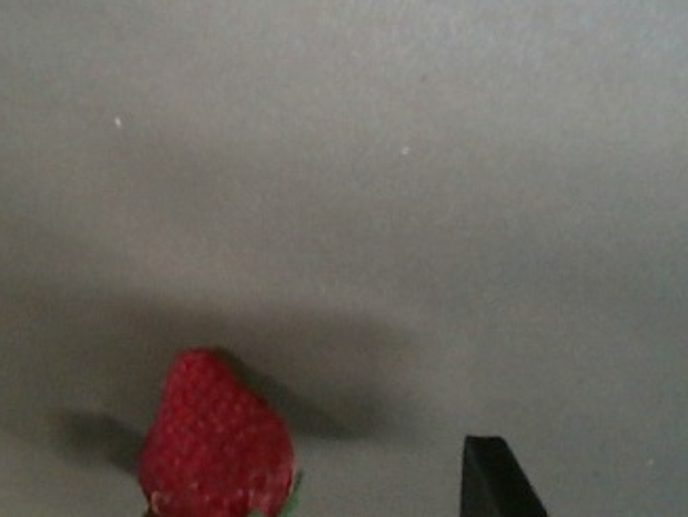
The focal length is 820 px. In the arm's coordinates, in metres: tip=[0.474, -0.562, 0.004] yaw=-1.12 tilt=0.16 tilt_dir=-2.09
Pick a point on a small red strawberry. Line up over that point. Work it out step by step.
Small red strawberry: at (218, 458)
Going straight down, the gripper lands at: (223, 480)
Gap right in the picture ≈ -0.001 m
Gap up in the picture ≈ 0.010 m
Picture right, in the arm's axes = (cos(yaw), sin(yaw)) = (cos(-1.12), sin(-1.12)) = (0.436, -0.900)
Picture up, in the arm's axes = (-sin(yaw), cos(yaw)) = (0.900, 0.436)
Move = gap right * picture right + gap up * picture up = -0.001 * (0.436, -0.900) + 0.010 * (0.900, 0.436) = (0.009, 0.005) m
Goal = tip + move = (0.474, -0.562) + (0.009, 0.005) = (0.483, -0.557) m
Distance to move = sqrt(0.009^2 + 0.005^2) = 0.010 m
Lined up to begin with (within 0.02 m)? 0.010 < 0.02, so yes
